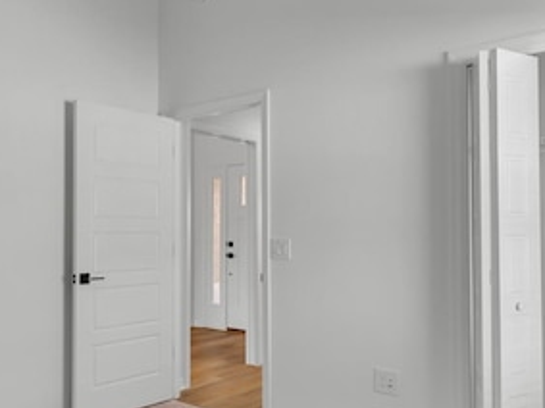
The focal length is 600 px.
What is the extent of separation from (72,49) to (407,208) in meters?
2.26

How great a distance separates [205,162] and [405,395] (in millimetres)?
4673

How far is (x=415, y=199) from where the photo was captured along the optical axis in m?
3.18

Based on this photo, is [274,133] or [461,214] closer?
[461,214]

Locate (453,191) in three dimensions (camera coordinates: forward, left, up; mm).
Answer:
(3051, -861, 58)

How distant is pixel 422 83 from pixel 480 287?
1057mm

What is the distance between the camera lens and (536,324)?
9.48 ft

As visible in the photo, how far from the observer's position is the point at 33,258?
11.2 feet

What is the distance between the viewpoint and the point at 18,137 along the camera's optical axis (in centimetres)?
336

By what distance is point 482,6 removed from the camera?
120 inches

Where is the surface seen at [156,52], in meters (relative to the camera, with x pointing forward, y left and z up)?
(4.36, 0.86, 1.10)

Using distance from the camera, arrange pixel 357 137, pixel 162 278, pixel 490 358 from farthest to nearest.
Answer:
pixel 162 278, pixel 357 137, pixel 490 358

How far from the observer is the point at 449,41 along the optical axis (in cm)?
314

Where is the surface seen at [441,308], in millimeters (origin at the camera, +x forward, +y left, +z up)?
(3088, -821, -521)

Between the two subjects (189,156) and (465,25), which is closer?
(465,25)

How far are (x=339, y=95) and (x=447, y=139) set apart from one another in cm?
68

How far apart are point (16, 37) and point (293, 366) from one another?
253 centimetres

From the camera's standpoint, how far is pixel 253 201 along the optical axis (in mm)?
5232

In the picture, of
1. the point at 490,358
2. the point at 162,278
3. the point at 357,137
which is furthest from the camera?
the point at 162,278

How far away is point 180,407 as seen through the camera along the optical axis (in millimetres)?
3993

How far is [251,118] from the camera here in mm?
5844

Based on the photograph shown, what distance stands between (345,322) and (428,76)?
1.37 m

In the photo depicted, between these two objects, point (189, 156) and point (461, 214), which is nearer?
point (461, 214)
